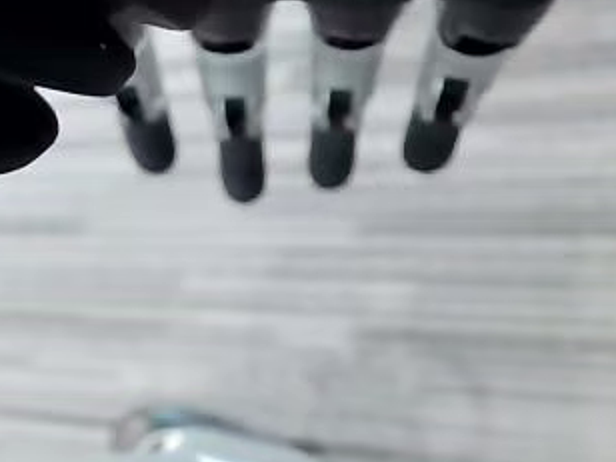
pixel (329, 319) or pixel (475, 45) in front = Pixel (475, 45)
how much farther pixel (47, 235) is than pixel (555, 63) = 5in
depth to pixel (355, 317) = 23in
real distance pixel (47, 235) to pixel (475, 45) = 27in
straight-line distance pixel (329, 319) to pixel (519, 411) = 7in
